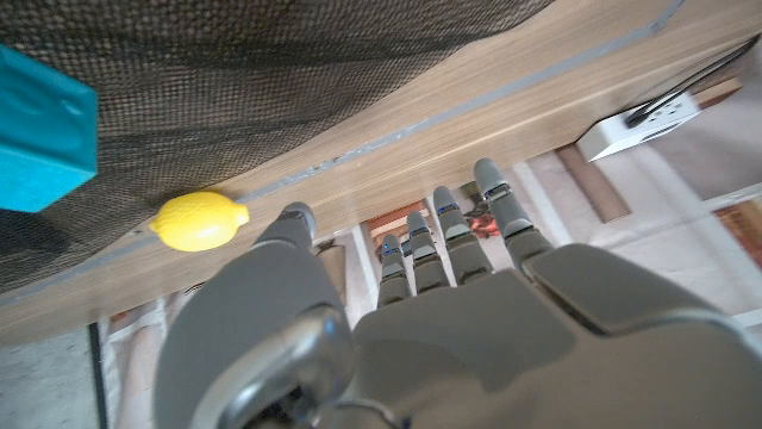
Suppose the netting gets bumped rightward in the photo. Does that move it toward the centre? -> yes
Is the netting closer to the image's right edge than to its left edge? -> no
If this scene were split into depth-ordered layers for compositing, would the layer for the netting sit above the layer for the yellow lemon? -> yes
